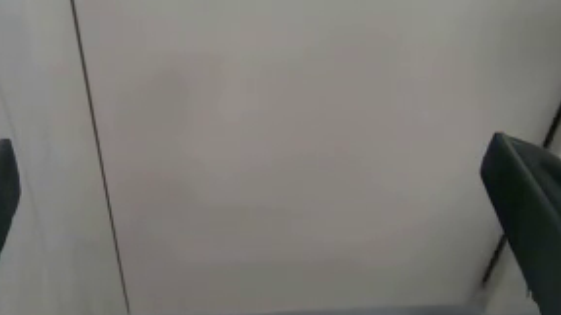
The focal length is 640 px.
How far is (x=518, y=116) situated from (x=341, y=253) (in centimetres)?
22.0

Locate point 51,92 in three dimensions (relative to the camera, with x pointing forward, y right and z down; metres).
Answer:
(0.504, -0.187, -0.053)

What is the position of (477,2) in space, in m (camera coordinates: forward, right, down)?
(0.489, 0.142, -0.112)

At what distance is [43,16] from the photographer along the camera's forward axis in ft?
1.506

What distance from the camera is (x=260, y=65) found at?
0.505 m

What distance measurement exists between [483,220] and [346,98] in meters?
0.230

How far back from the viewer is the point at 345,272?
2.288 feet

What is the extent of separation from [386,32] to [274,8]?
3.48 inches

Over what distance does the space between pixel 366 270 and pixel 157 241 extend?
9.00 inches

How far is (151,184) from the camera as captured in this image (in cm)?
57.9

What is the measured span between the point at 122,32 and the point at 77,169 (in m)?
0.153

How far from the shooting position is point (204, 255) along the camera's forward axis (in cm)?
65.8

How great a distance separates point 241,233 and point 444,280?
24.0 centimetres

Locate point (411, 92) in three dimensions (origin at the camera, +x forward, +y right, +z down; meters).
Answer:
(0.540, 0.105, -0.052)

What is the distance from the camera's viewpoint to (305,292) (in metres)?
0.716

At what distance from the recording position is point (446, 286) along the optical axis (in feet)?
2.379

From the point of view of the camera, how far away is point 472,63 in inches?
20.77

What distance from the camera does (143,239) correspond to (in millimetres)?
630
